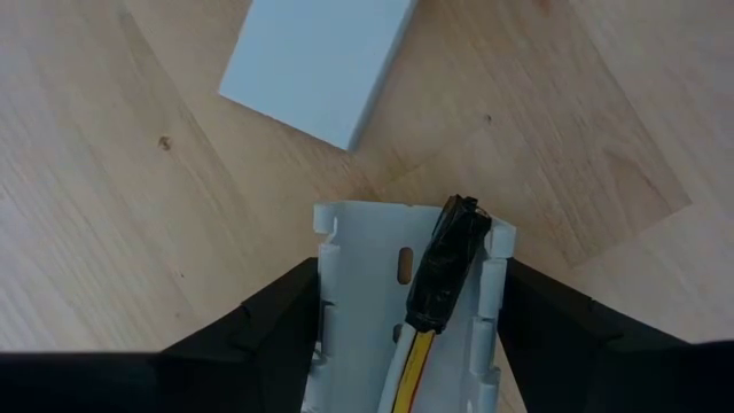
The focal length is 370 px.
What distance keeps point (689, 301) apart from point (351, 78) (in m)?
0.133

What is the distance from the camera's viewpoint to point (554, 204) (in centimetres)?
12.4

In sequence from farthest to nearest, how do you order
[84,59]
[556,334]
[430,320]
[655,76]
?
[84,59] > [655,76] > [430,320] > [556,334]

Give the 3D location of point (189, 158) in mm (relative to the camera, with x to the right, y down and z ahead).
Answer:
(-68, -19, 139)

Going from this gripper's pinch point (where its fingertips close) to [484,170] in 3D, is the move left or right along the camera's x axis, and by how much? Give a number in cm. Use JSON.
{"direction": "right", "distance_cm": 2.9}

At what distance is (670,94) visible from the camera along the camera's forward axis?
0.117 metres

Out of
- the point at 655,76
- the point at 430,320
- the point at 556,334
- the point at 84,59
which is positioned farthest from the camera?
the point at 84,59

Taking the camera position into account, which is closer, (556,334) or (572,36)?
(556,334)

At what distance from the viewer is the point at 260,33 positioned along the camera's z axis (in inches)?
4.90

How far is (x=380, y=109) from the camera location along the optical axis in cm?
12.8

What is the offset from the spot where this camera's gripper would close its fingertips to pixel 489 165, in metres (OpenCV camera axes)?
(0.030, -0.034, 0.016)

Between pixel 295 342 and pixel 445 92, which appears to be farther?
pixel 445 92

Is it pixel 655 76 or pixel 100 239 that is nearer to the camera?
pixel 655 76

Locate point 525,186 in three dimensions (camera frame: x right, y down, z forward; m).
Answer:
(0.052, -0.008, 0.125)

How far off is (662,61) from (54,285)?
23.8 centimetres

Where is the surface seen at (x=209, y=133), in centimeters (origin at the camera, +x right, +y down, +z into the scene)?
(-6.0, -2.8, 13.7)

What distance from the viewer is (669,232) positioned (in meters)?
0.120

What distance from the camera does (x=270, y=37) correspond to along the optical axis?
0.407 feet

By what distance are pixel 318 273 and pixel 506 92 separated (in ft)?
0.280

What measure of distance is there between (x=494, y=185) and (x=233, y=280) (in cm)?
10.2

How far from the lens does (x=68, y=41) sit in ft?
0.462

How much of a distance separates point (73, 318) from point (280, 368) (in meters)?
0.136

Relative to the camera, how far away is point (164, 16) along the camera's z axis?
0.135 meters

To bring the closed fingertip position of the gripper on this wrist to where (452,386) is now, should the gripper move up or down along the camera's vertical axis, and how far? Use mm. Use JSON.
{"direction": "down", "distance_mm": 30}

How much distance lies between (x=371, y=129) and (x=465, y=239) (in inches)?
2.17

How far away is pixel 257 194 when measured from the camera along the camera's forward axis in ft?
0.449

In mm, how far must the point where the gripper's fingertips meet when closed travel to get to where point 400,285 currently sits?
6
